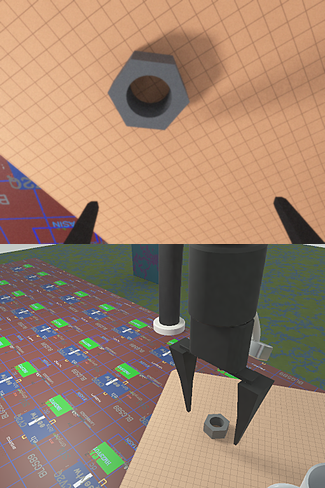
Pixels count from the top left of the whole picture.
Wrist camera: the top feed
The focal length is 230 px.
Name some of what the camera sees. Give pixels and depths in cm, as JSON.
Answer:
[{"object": "nut", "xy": [140, 108], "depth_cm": 13.9}]

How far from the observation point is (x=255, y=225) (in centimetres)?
20.9

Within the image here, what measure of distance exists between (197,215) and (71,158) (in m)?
0.114

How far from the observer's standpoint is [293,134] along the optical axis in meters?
0.163

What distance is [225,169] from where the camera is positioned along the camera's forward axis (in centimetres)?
17.7

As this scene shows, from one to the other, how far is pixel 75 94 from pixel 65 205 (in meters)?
0.100

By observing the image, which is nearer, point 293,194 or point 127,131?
point 127,131

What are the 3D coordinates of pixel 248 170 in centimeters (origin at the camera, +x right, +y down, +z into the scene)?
(6.5, 3.7, 17.8)

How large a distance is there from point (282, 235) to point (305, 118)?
0.403 ft

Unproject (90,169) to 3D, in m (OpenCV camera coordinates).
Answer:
(-0.054, 0.036, 0.175)

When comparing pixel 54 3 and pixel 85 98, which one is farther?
pixel 85 98

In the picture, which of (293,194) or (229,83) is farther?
(293,194)

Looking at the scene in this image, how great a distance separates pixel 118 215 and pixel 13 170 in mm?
89

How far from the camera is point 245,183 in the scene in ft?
0.605

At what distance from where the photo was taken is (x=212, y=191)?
0.617 ft

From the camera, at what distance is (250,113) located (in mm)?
154

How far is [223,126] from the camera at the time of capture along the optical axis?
0.159m

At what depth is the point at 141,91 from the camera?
0.146 m
